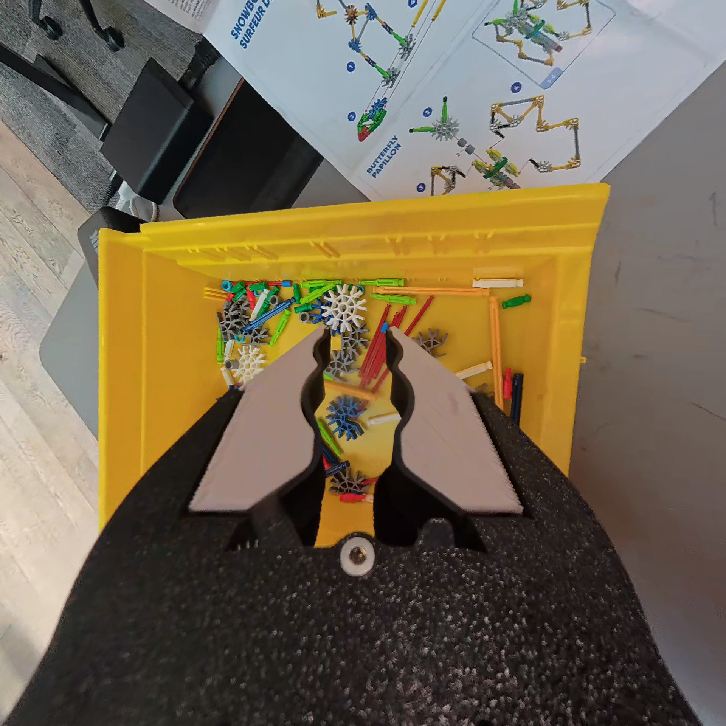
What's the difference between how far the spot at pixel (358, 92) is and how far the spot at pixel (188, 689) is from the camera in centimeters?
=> ~20.1 cm
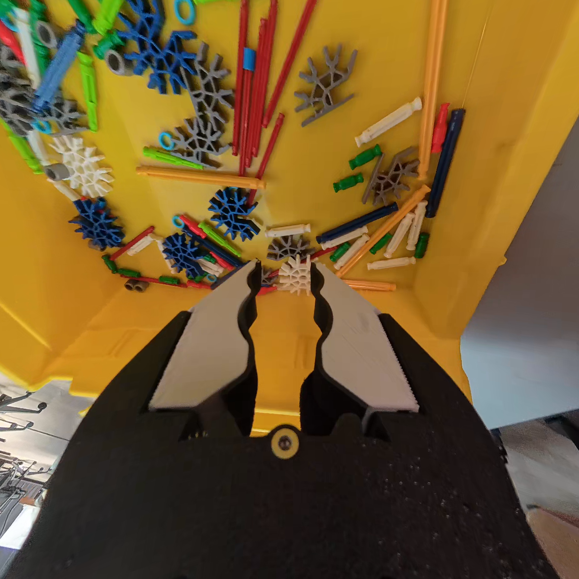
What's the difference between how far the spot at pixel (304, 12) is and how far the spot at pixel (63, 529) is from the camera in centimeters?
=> ~6.2 cm
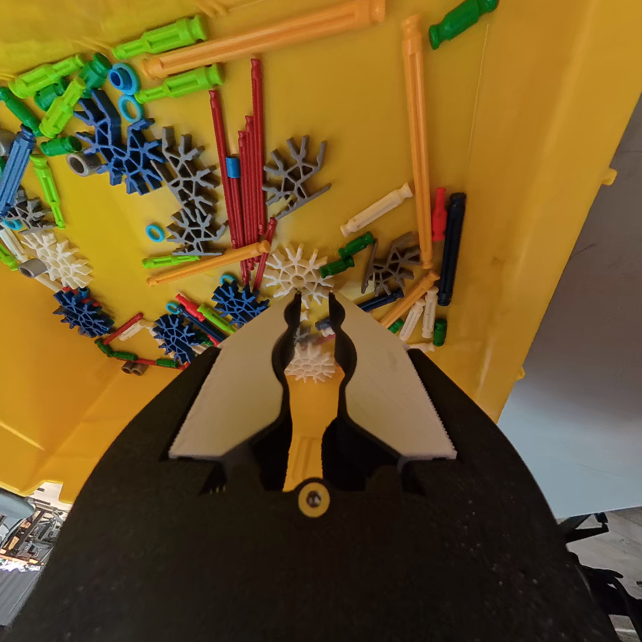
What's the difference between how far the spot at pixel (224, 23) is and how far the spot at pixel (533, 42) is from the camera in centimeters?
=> ~2.8 cm
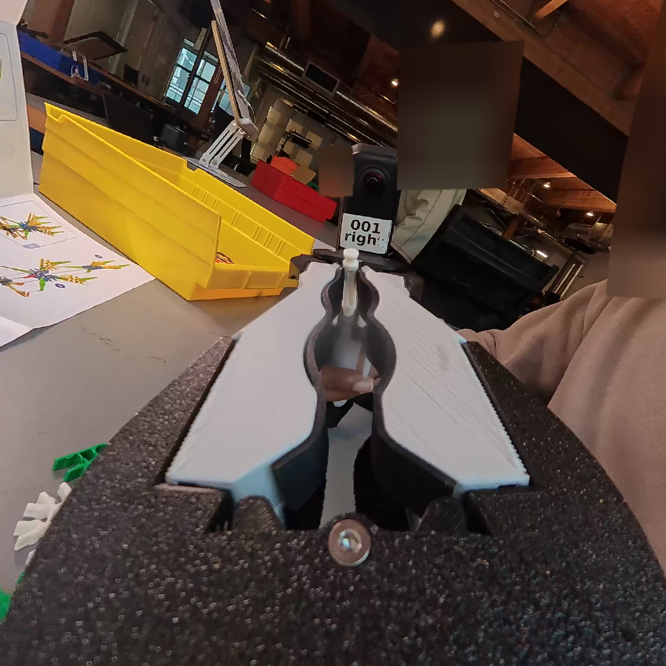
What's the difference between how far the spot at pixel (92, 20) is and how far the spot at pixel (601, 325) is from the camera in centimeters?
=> ~367.2 cm
